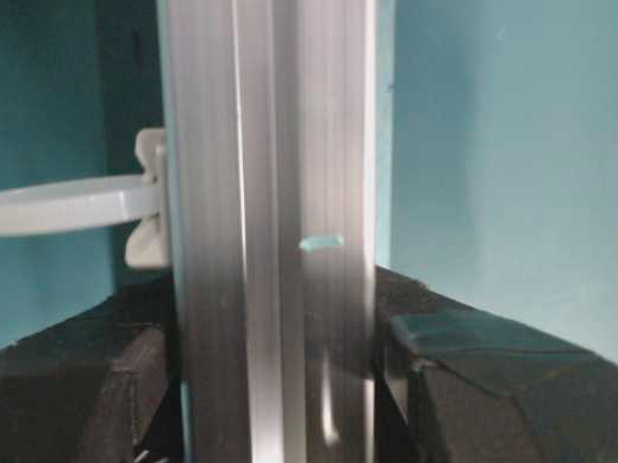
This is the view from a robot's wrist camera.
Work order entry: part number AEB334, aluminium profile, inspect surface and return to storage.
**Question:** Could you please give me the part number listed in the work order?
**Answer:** AEB334

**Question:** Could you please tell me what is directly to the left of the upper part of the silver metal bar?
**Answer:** A white plastic piece

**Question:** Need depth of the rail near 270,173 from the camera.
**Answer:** 4.3 inches

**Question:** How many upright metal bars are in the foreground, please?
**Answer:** There is one upright metal bar in the foreground.

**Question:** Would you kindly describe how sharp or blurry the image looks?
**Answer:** The image looks rather soft and slightly blurry.

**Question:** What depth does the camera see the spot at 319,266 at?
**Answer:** 4.4 inches

